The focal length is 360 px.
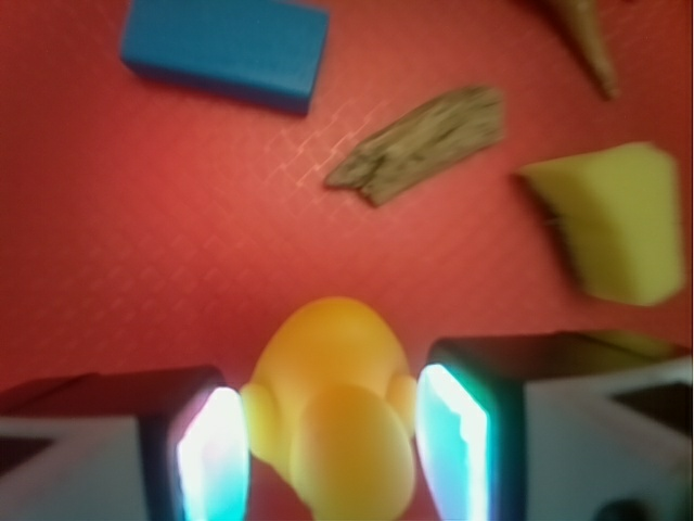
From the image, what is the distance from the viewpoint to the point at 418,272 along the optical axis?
0.429 feet

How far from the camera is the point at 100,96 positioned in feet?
0.376

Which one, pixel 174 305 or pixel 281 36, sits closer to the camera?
pixel 281 36

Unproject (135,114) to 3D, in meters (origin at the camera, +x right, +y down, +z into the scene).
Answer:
(-0.065, -0.051, 0.116)

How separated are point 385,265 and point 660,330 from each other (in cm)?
13.1

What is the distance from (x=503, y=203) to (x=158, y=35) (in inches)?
5.00

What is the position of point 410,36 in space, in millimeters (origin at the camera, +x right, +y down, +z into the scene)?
(28, -80, 121)

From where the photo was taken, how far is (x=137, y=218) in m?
0.120

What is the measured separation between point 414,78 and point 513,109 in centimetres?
3.9

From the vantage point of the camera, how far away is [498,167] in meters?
0.129

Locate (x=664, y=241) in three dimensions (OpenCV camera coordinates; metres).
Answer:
(0.109, -0.008, 0.106)

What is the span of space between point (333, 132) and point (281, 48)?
31 mm

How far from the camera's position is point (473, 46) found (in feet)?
0.406

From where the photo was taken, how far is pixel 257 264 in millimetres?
126

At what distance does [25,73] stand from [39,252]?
0.206ft

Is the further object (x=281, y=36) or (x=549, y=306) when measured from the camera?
(x=549, y=306)

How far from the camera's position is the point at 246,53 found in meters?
0.103

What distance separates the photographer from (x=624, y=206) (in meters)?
0.104

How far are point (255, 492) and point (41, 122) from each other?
0.508ft

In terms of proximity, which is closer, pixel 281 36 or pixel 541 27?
pixel 281 36

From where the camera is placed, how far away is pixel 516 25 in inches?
4.90
